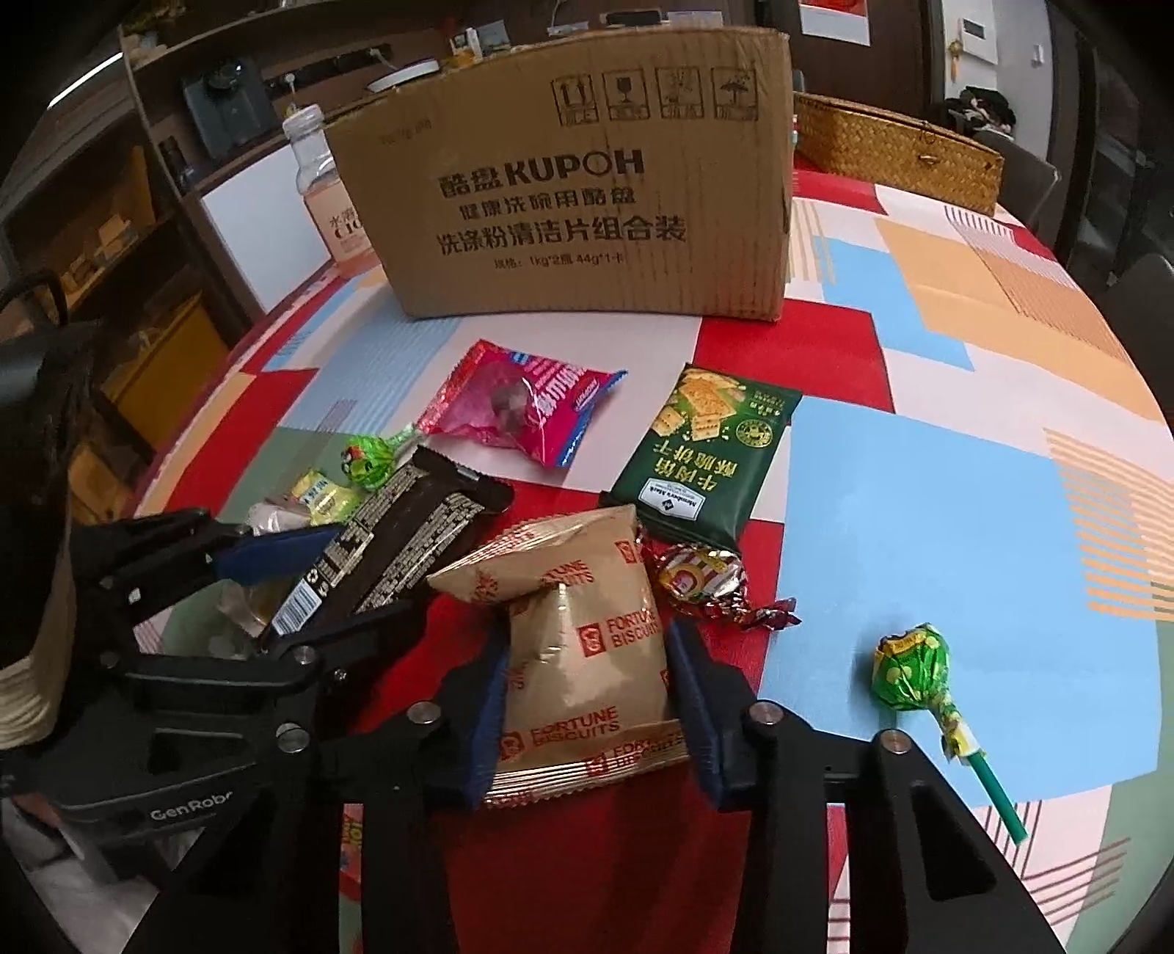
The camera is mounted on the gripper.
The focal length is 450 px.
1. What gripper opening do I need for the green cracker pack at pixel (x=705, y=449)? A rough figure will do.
46mm.
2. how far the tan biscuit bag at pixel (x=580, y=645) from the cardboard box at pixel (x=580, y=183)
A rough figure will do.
186mm.
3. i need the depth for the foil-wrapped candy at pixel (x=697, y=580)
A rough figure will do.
130mm.
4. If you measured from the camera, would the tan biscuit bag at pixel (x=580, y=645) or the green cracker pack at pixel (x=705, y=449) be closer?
The tan biscuit bag.
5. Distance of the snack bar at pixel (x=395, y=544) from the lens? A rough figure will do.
148mm.
